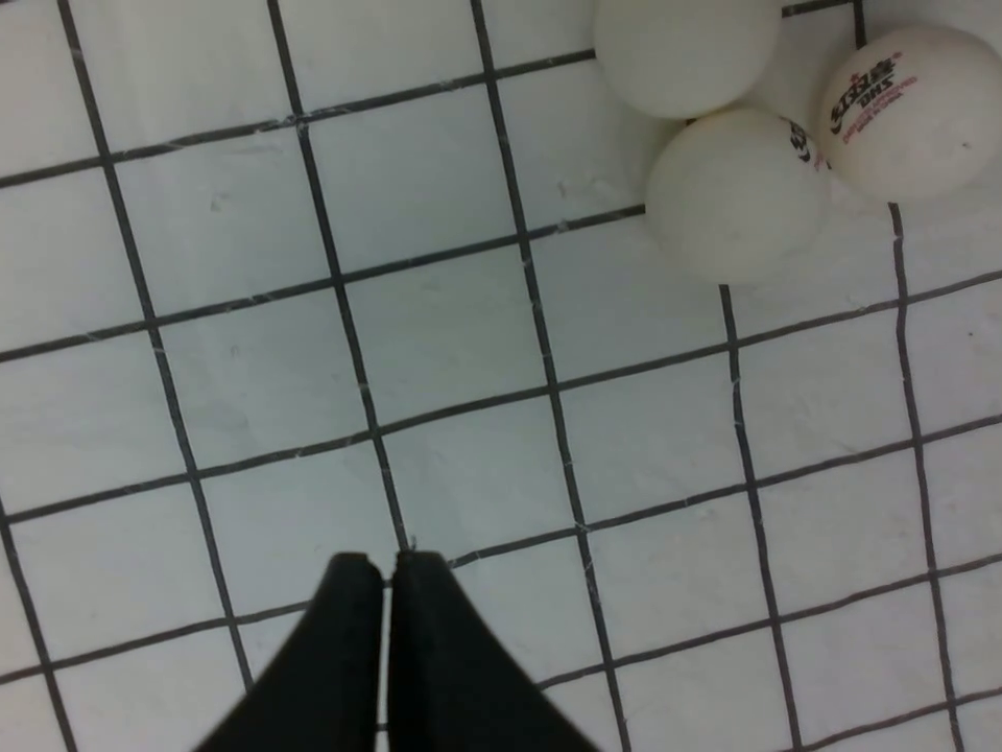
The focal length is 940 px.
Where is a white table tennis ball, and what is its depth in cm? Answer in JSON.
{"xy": [919, 100], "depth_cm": 20.3}
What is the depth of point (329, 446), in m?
0.235
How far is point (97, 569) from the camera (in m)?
0.233
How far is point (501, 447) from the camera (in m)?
0.240
